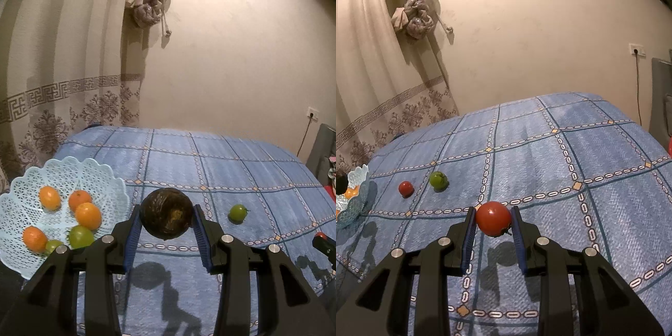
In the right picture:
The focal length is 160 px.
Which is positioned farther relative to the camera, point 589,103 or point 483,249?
point 589,103

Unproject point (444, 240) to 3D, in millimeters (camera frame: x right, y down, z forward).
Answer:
(-31, 38, 73)

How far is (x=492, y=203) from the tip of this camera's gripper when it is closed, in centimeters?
1.9

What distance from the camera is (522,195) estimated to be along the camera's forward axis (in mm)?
194

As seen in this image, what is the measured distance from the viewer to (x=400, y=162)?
0.356 m

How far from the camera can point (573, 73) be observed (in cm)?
88.1

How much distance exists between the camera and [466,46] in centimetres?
83.4

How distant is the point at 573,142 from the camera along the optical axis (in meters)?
0.237

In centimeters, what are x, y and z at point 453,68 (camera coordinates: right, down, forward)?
(-34.7, -71.8, 94.2)

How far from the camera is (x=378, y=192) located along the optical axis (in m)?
0.282

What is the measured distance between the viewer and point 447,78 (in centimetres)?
99.0

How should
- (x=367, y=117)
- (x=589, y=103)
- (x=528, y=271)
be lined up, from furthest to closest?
(x=367, y=117), (x=589, y=103), (x=528, y=271)

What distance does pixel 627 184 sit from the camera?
0.151 m

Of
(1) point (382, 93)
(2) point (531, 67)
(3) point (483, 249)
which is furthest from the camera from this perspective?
(2) point (531, 67)

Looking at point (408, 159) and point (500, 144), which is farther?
point (408, 159)

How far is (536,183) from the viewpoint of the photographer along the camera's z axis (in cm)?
20.2

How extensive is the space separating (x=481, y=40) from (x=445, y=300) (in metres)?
1.190

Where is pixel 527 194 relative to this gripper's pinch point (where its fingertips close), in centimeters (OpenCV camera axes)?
(3.6, -0.5, 6.5)

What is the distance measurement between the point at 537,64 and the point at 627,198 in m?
1.039

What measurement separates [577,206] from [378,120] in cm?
80.4

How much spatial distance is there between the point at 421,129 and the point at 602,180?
614mm

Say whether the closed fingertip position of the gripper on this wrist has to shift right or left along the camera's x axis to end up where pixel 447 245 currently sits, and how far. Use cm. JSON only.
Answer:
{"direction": "left", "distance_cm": 2.1}

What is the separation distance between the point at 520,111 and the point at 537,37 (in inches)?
31.69

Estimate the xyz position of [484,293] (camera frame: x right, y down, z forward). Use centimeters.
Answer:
(-1.6, 11.7, 11.4)

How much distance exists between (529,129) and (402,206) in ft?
0.917

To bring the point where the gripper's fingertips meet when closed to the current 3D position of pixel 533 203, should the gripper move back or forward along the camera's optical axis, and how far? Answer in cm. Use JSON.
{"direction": "forward", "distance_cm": 5.3}
